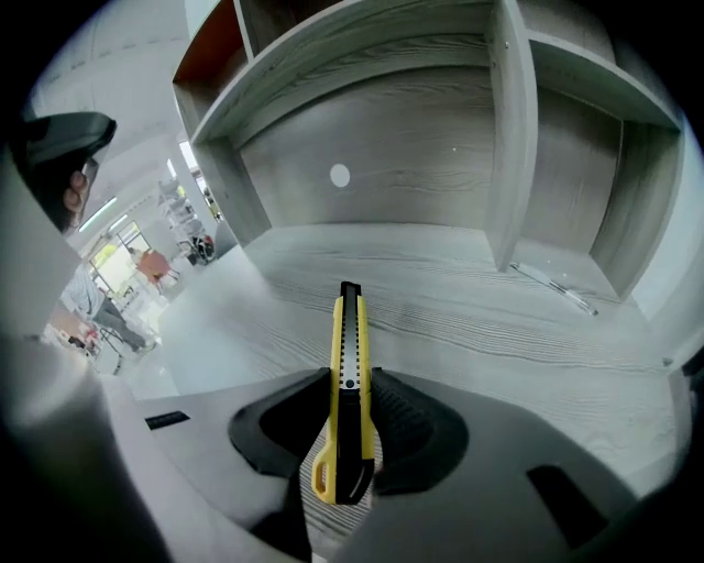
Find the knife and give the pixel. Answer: column 348, row 331
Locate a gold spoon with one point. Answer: not in this picture
